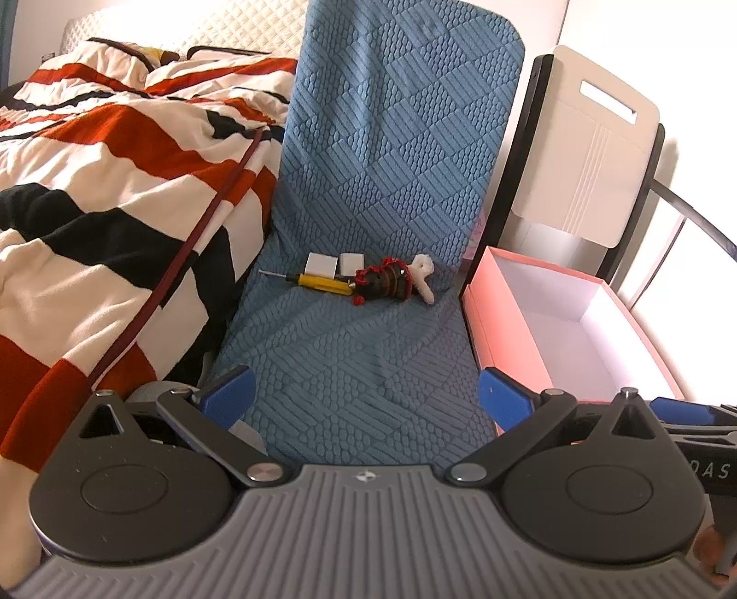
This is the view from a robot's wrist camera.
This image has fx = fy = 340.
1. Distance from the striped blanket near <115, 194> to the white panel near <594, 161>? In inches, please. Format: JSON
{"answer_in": 31.0}
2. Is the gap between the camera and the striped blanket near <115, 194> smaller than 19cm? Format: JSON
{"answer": false}
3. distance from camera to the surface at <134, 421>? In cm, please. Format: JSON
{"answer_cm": 6.9}
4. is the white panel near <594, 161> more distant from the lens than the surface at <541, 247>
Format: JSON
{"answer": false}
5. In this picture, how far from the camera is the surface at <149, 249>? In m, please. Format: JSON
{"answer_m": 0.312}
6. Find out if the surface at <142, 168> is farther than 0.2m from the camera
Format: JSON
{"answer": true}
